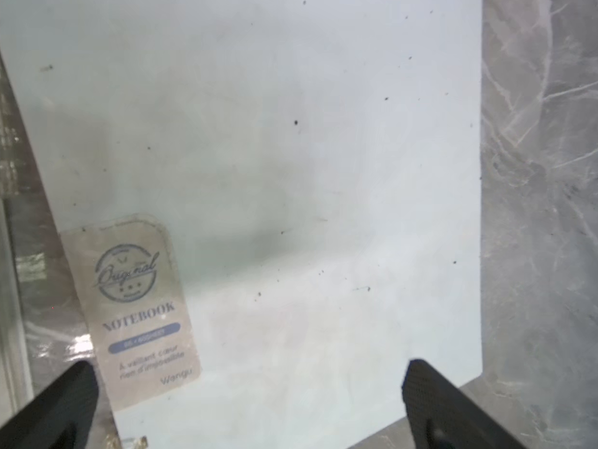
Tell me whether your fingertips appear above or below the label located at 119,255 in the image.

Below.

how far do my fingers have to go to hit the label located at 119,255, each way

Left by 1.9 in, then up by 0.6 in, then forward by 1.4 in.

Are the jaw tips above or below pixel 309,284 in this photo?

Below.

